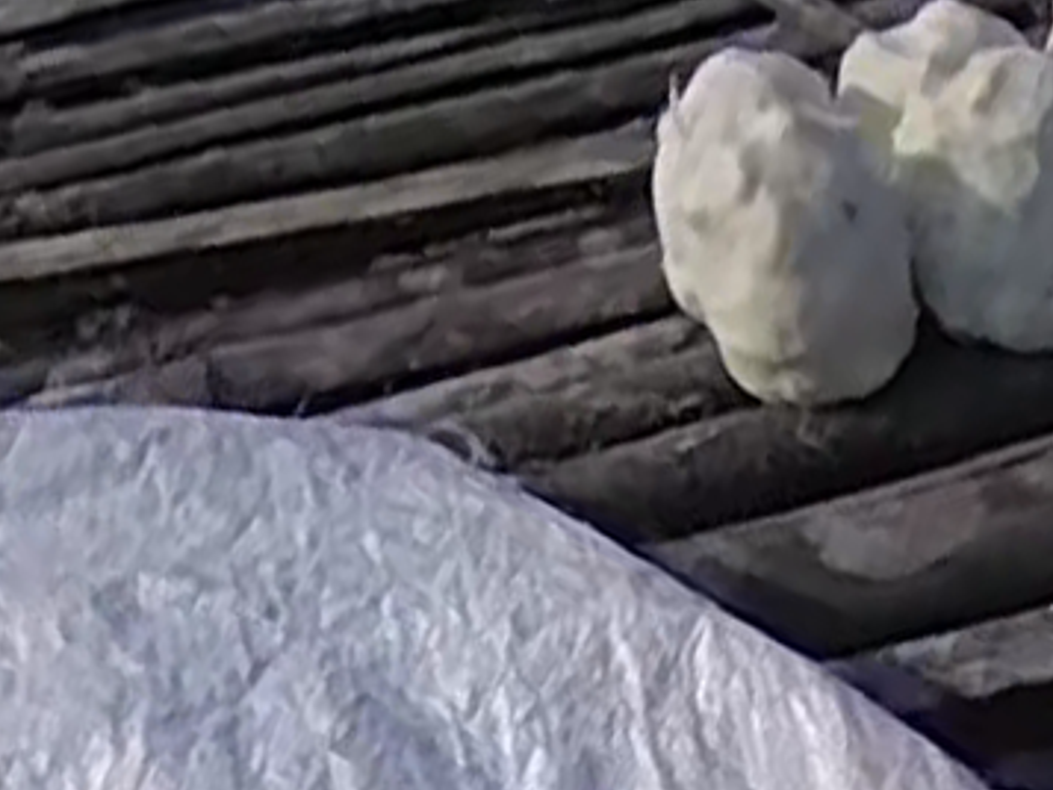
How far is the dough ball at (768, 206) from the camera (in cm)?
82.9
